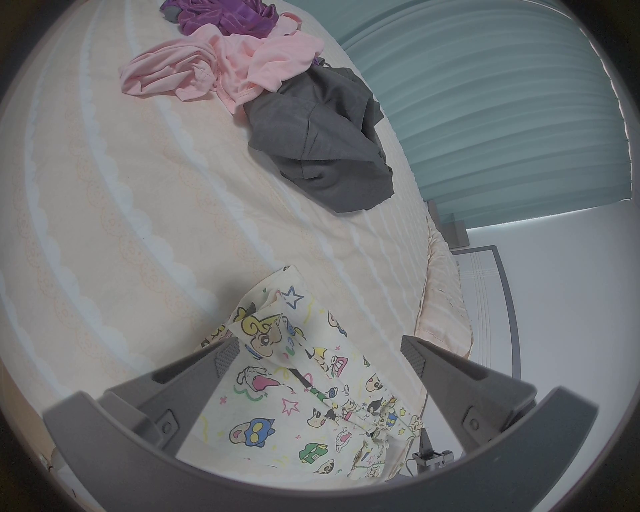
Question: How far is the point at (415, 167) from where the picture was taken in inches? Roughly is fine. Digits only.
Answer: 46

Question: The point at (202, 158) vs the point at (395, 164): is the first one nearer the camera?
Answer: Yes.

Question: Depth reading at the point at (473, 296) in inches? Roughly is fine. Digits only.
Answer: 31

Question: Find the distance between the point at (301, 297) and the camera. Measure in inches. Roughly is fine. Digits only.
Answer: 7

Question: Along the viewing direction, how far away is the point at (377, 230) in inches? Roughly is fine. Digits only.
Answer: 15

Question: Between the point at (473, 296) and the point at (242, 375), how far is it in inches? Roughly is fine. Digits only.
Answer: 47

